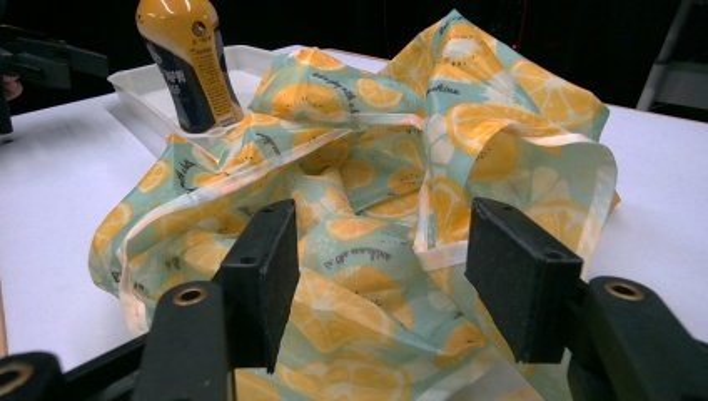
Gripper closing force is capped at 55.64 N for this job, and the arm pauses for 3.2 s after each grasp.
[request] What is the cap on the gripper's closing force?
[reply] 55.64 N
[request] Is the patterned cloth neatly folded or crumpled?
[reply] The cloth is crumpled into a loose heap.
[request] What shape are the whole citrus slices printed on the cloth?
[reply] The printed citrus slices are round.
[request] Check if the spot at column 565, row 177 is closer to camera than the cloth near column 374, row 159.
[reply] Yes
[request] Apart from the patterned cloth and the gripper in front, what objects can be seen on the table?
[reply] There is a yellow-orange bottle with a dark label and a white tray.
